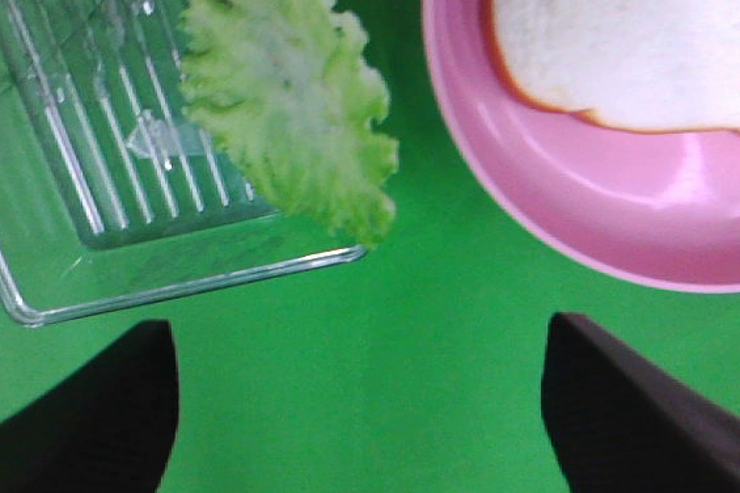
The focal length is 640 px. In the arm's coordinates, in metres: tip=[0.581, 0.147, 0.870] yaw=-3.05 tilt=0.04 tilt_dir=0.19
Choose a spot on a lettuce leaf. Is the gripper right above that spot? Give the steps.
Lettuce leaf: at (279, 84)
Going straight down, the gripper lands at: (363, 201)
Error right in the picture ≈ -0.032 m
Error up in the picture ≈ 0.025 m
Picture right, in the arm's axes = (cos(yaw), sin(yaw)) = (cos(-3.05), sin(-3.05)) = (-0.996, -0.091)
Picture up, in the arm's axes = (-sin(yaw), cos(yaw)) = (0.091, -0.996)
Move = error right × picture right + error up × picture up = -0.032 × (-0.996, -0.091) + 0.025 × (0.091, -0.996) = (0.034, -0.022) m
Target = tip + move = (0.581, 0.147) + (0.034, -0.022) = (0.615, 0.125) m
Length of the move = √(0.034² + (-0.022)²) = 0.040 m
Lined up (within 0.02 m)? 0.040 ≥ 0.02, so no
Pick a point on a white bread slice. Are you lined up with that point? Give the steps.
White bread slice: at (631, 19)
Going straight down, the gripper lands at: (363, 201)
Error right in the picture ≈ 0.088 m
Error up in the picture ≈ 0.051 m
Picture right, in the arm's axes = (cos(yaw), sin(yaw)) = (cos(-3.05), sin(-3.05)) = (-0.996, -0.091)
Picture up, in the arm's axes = (-sin(yaw), cos(yaw)) = (0.091, -0.996)
Move = error right × picture right + error up × picture up = 0.088 × (-0.996, -0.091) + 0.051 × (0.091, -0.996) = (-0.083, -0.059) m
Target = tip + move = (0.581, 0.147) + (-0.083, -0.059) = (0.498, 0.088) m
Length of the move = √((-0.083)² + (-0.059)²) = 0.102 m
Lined up (within 0.02 m)? 0.102 ≥ 0.02, so no
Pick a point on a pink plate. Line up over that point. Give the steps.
Pink plate: at (672, 211)
Going straight down, the gripper lands at: (363, 201)
Error right in the picture ≈ 0.120 m
Error up in the picture ≈ -0.021 m
Picture right, in the arm's axes = (cos(yaw), sin(yaw)) = (cos(-3.05), sin(-3.05)) = (-0.996, -0.091)
Picture up, in the arm's axes = (-sin(yaw), cos(yaw)) = (0.091, -0.996)
Move = error right × picture right + error up × picture up = 0.120 × (-0.996, -0.091) + (-0.021) × (0.091, -0.996) = (-0.121, 0.010) m
Target = tip + move = (0.581, 0.147) + (-0.121, 0.010) = (0.460, 0.157) m
Length of the move = √((-0.121)² + 0.010²) = 0.121 m
Lined up already (within 0.02 m)? 0.121 ≥ 0.02, so no
